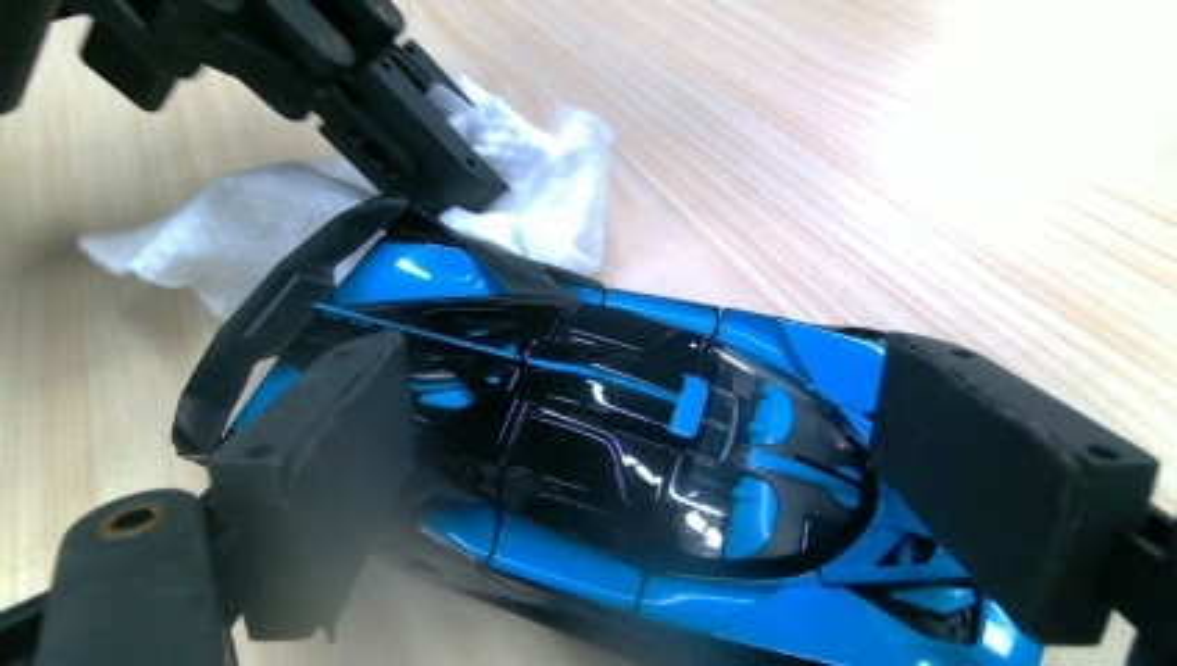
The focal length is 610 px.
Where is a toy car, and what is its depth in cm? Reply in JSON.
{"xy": [642, 487], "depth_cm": 9.8}
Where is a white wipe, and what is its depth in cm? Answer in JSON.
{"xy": [215, 245], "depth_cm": 14.9}
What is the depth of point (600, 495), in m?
0.099
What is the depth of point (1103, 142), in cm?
18.8
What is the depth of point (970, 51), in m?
0.229
